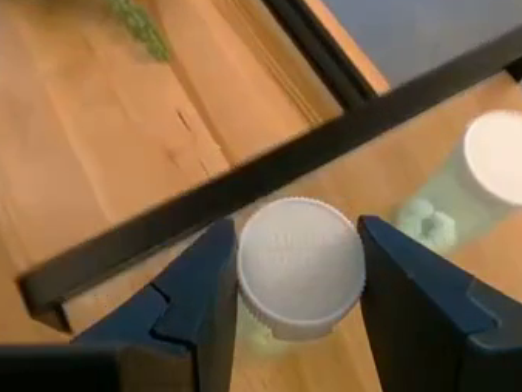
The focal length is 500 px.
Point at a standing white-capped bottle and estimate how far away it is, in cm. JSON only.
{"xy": [513, 164], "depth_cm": 12.3}
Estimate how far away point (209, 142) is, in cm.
35.7
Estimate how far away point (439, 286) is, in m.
0.073
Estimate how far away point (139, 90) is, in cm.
37.1
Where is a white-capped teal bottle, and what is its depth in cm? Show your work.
Position in the image: (300, 266)
Edge pixels: (298, 196), (302, 341)
Apparent size = sqrt((302 - 298)^2 + (341 - 196)^2) = 145 px
Physical size: about 2.8 cm
Depth = focal length * physical size / apparent size = 500 * 2.8 / 145 = 9.7 cm
